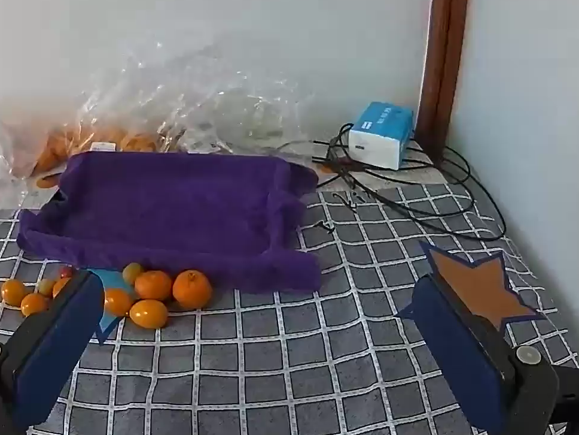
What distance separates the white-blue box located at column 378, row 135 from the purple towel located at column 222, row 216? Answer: about 278 millimeters
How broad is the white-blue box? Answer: about 92 millimeters
